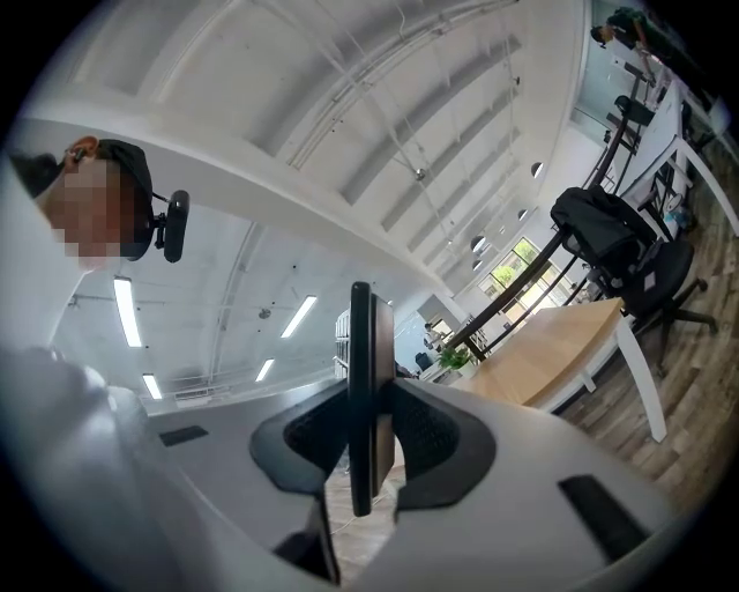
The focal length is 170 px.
From the camera's point of view, which is nearer: pixel (419, 364) or pixel (288, 243)?
pixel (288, 243)
Judging from the image, how far is pixel (478, 152) from pixel (495, 177)? [centimeters] Don't use digits.
one hundred seventy-six centimetres
Depth check: which is nearer the camera, pixel (495, 177) or pixel (499, 199)?
pixel (495, 177)
what depth is pixel (475, 213) at
[centimeters] Don't use digits.
five hundred thirty-two centimetres
Give me the range from the camera to pixel (478, 152). [centimeters] Don't use digits.
three hundred fifty centimetres
Could you estimate how far pixel (367, 145) is from the camera? [centimeters] Don't use digits.
two hundred eighteen centimetres
Determine the distance from pixel (499, 199) to pixel (475, 213). [centimeters] Don't use digits.
one hundred sixty-eight centimetres
